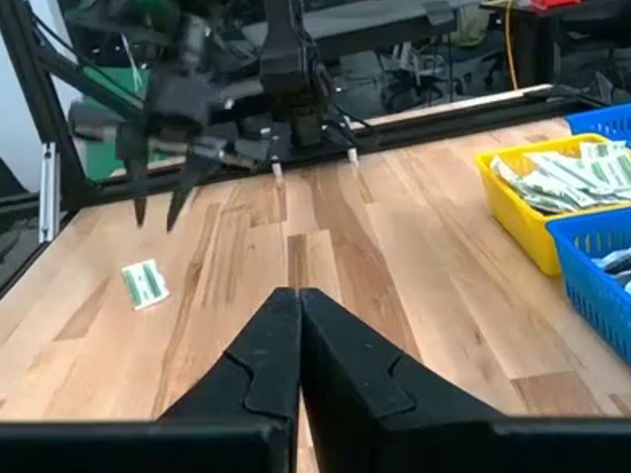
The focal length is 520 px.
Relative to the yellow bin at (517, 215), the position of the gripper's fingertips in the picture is lower.
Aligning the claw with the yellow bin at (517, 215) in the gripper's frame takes 19.5 cm to the right and 8.5 cm down.
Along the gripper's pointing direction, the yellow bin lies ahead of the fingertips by 28.6 cm.
